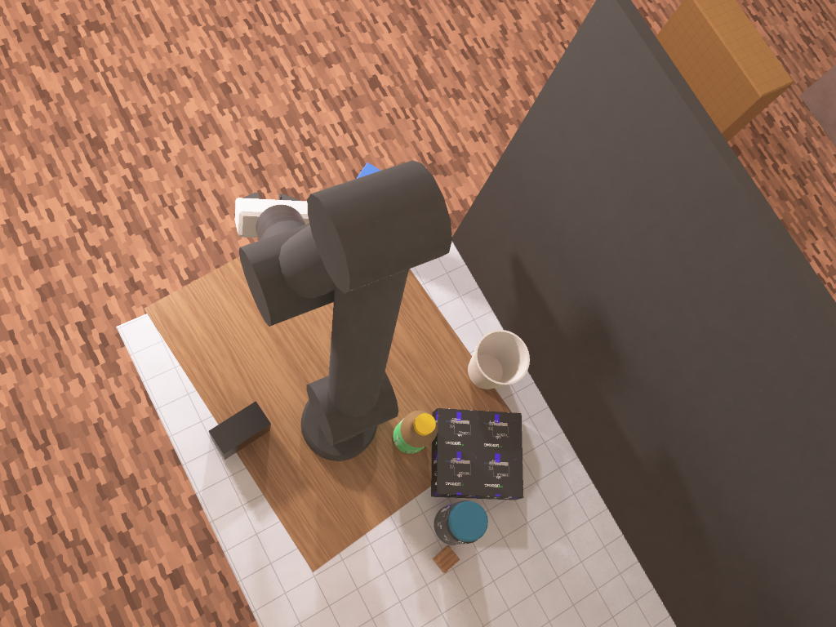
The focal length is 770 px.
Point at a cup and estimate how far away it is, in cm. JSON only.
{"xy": [498, 360], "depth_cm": 128.4}
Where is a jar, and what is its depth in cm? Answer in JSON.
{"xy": [460, 522], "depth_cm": 109.1}
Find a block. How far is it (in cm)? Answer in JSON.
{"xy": [446, 559], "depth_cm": 115.7}
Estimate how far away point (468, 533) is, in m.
1.088
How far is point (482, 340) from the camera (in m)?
1.195
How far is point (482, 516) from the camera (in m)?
1.100
